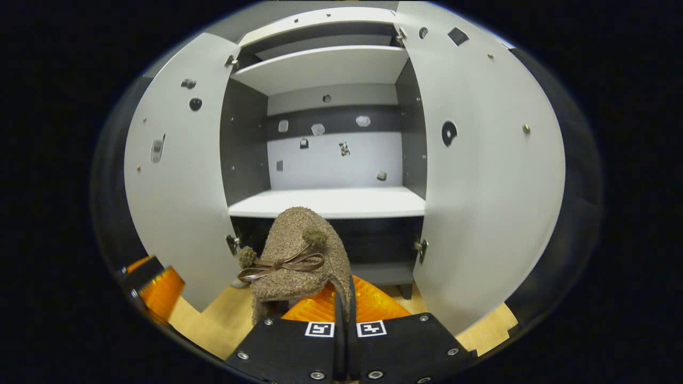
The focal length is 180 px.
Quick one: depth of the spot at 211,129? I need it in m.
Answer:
0.286m
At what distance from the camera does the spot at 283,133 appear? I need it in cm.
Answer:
59.2cm
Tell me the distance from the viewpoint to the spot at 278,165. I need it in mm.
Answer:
629mm
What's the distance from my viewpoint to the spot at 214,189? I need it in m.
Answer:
0.317m
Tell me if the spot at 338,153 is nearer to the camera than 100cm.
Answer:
yes
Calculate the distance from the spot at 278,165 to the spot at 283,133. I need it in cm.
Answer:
14.8cm
